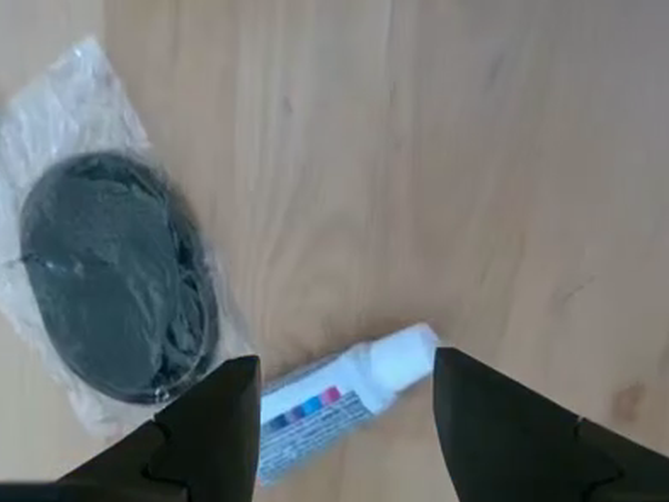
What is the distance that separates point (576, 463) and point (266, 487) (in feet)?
0.575

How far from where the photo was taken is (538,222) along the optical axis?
0.171 meters

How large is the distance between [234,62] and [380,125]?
0.050m

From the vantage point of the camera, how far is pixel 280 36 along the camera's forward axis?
0.557 ft

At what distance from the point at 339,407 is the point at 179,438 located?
0.410 ft

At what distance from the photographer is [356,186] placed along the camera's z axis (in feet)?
0.584

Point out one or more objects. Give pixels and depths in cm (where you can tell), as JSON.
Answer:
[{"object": "small white tube", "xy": [339, 405], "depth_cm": 18.7}, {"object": "clear wrapper", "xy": [109, 283]}]

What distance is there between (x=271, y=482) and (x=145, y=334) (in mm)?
77

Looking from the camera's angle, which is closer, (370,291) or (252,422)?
(252,422)

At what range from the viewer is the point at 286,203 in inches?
7.23

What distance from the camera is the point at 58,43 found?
18.3 cm

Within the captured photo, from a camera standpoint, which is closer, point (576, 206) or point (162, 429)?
point (162, 429)

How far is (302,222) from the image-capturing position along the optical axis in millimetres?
184

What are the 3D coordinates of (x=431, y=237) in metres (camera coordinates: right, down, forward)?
(0.030, -0.004, 0.178)

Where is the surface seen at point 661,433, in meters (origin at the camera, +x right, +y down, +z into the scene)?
(0.104, 0.058, 0.181)

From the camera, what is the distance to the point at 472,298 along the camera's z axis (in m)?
0.181

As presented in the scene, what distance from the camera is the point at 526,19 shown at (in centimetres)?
15.7

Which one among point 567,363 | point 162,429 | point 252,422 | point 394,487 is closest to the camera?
point 162,429
